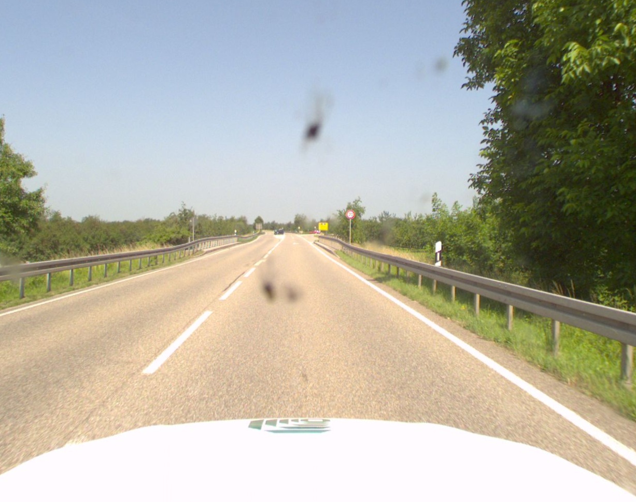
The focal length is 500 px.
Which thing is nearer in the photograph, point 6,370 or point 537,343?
point 6,370

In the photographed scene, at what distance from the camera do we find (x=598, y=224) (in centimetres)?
1037

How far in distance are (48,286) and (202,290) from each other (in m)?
5.07

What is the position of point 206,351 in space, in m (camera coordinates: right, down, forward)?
(-1.45, 1.26, 6.36)

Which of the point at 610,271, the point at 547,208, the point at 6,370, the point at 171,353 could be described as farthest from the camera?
the point at 610,271

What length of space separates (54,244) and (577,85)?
57.5m

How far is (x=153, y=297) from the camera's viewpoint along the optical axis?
11.4 metres

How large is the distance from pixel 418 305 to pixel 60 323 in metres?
6.72

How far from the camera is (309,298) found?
1152 cm

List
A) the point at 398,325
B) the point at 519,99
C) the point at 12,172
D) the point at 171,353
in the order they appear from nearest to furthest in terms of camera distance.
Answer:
the point at 171,353 → the point at 398,325 → the point at 519,99 → the point at 12,172

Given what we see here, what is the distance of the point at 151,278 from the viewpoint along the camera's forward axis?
16281mm

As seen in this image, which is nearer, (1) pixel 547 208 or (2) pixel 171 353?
(2) pixel 171 353

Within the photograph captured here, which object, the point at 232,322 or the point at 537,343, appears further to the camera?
the point at 232,322

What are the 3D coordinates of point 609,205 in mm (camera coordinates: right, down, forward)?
(5539, -876, 10054)

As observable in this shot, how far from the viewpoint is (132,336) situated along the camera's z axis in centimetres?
723

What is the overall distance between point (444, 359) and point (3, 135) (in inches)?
633

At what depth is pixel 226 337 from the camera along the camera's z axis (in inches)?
286

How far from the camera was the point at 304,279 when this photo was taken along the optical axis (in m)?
16.0

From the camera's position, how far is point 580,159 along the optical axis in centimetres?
895

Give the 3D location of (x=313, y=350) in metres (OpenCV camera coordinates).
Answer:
(-0.09, 1.25, 6.51)

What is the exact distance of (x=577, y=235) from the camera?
1092 centimetres

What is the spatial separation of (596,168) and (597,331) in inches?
167

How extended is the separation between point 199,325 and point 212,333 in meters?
0.79
